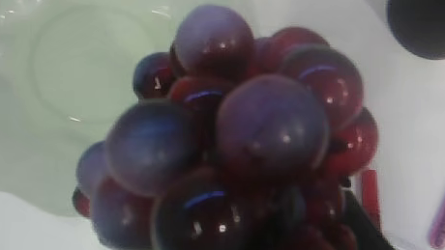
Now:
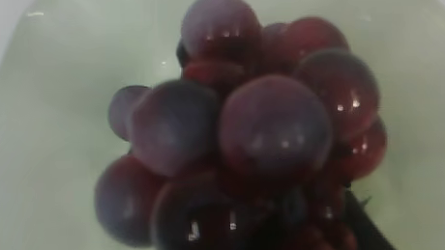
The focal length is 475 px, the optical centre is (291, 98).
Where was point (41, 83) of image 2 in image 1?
out of view
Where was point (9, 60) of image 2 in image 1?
out of view
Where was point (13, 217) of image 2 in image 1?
out of view
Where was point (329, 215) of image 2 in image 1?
on the gripper
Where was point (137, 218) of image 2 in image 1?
on the gripper
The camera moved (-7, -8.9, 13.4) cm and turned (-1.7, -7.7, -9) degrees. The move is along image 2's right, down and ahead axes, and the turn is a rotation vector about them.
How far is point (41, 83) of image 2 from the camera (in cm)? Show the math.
In image 1: out of view, so can't triangulate
Estimated depth ≈ 20.1 cm
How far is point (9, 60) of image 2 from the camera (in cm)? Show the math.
In image 1: out of view, so can't triangulate
Estimated depth ≈ 19.0 cm
